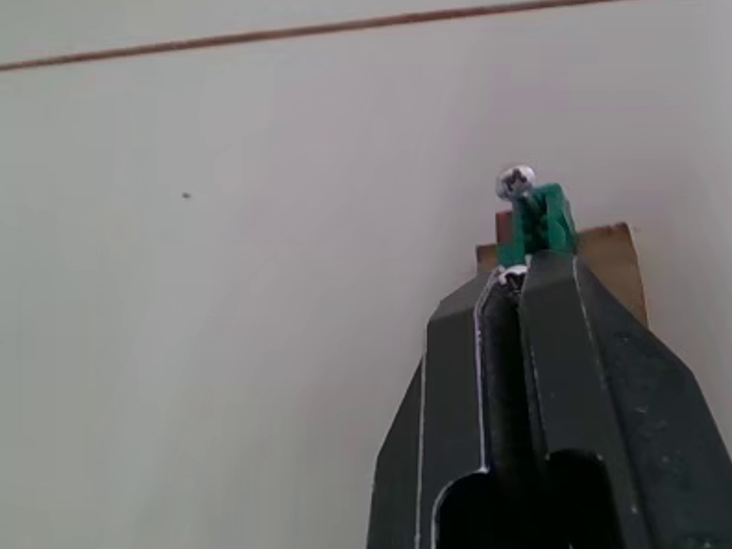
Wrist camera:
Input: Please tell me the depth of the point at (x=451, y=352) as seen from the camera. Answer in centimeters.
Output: roughly 7.8 cm
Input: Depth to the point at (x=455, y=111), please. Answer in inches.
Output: roughly 4.9 in
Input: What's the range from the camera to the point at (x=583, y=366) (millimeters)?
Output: roughly 66 mm
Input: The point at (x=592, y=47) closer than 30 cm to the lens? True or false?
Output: true
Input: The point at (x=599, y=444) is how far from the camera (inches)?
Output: roughly 2.3 in
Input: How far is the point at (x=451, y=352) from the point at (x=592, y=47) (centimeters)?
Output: roughly 7.4 cm
